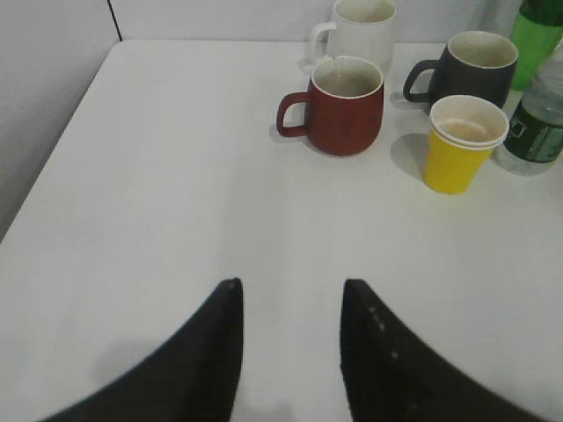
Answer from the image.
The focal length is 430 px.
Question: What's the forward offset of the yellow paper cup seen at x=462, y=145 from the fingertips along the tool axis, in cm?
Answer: The approach-axis offset between the TCP and the yellow paper cup seen at x=462, y=145 is 29.0 centimetres.

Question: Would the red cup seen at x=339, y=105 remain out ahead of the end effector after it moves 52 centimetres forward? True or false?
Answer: false

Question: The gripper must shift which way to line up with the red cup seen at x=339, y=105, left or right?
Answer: Horizontally, the red cup seen at x=339, y=105 is offset from the gripper to the right.

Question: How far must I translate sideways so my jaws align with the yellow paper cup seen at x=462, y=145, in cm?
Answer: Taken left-right from the claw, the yellow paper cup seen at x=462, y=145 is located 16.0 centimetres to the right.

